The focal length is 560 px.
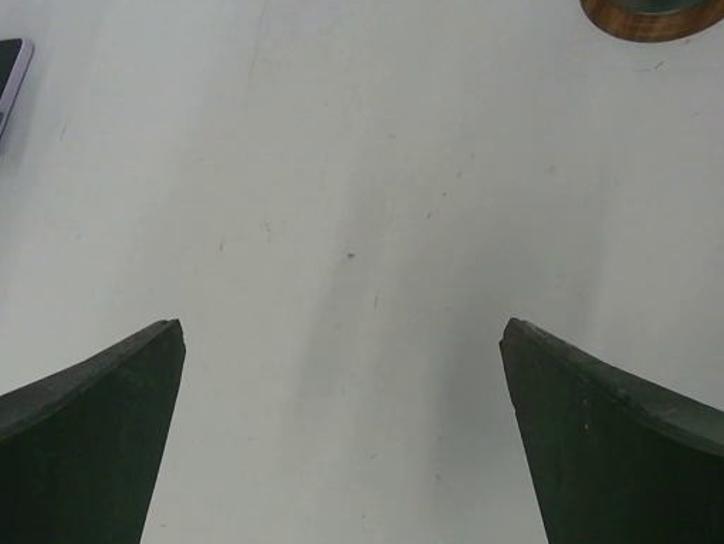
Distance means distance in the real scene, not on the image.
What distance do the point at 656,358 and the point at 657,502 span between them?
236 millimetres

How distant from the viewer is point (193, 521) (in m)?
0.357

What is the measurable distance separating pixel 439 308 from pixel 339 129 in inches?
6.02

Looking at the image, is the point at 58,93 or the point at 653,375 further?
the point at 58,93

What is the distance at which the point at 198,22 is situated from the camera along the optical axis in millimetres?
490

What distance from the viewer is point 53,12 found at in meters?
0.582

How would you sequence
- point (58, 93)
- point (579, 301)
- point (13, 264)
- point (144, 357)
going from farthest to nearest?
point (58, 93), point (13, 264), point (579, 301), point (144, 357)

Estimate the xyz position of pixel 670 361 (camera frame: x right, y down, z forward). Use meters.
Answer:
(0.156, 0.045, 0.283)

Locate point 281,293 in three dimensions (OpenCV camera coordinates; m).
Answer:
(-0.055, 0.015, 0.379)

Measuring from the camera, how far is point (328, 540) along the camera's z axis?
0.322m

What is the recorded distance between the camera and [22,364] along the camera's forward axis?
455 millimetres

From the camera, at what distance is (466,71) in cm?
37.4

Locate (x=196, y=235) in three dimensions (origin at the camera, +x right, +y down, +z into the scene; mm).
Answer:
(-127, -28, 421)

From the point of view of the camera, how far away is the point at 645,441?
81 mm

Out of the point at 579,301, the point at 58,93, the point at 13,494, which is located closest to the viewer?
the point at 13,494

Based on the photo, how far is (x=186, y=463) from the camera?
371 millimetres

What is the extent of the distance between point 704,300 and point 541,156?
4.70 inches

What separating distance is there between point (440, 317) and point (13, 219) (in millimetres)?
423

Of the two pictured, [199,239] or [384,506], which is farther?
[199,239]

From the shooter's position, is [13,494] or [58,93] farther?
[58,93]

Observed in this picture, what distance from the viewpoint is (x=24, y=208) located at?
509mm

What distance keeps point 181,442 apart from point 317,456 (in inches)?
4.12

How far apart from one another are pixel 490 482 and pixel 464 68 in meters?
0.261
